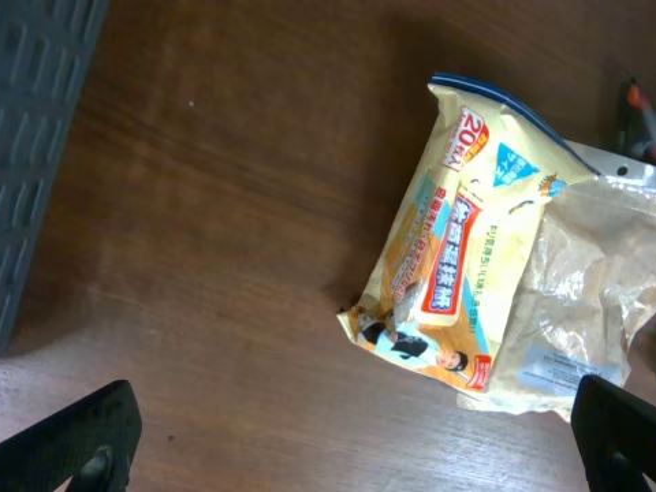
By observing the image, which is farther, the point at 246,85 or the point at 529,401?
the point at 529,401

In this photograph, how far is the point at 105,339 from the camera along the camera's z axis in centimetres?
33.5

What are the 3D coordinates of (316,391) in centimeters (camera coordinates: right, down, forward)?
(-0.9, 11.6, 35.6)

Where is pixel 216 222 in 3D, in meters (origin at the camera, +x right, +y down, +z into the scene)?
(-0.080, -0.017, 0.329)

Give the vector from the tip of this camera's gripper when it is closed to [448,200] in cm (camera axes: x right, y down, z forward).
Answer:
(7.3, -6.4, 18.8)

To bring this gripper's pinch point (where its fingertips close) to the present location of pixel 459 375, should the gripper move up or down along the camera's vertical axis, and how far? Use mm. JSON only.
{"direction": "down", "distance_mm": 60}

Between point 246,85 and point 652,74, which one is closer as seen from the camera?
point 246,85

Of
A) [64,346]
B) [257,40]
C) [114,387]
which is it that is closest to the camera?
[114,387]

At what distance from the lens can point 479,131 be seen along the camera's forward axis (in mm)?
275

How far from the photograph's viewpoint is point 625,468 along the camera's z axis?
76 mm

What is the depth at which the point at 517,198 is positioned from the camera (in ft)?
0.97

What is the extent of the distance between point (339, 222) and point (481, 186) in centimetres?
10.6

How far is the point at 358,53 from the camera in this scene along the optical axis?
0.32 metres

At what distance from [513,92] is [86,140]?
12.26 inches

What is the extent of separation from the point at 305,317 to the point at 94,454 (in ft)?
0.87

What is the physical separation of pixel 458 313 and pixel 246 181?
181 mm

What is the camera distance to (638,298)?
13.21 inches

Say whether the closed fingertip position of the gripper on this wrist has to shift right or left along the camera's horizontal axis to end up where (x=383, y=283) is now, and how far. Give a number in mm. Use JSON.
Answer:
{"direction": "right", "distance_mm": 34}

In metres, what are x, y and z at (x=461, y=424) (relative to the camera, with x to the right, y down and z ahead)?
(0.115, 0.154, 0.373)

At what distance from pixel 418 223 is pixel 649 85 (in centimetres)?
24.0

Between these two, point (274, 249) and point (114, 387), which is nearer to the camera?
point (114, 387)

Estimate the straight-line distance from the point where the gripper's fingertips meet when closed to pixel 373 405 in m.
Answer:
0.29

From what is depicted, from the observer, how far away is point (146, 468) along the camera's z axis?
1.159ft

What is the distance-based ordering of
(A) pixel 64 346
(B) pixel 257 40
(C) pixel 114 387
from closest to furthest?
(C) pixel 114 387 → (B) pixel 257 40 → (A) pixel 64 346

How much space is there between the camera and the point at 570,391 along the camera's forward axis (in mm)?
336

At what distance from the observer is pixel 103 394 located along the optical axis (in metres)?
0.09

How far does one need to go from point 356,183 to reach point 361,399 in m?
0.17
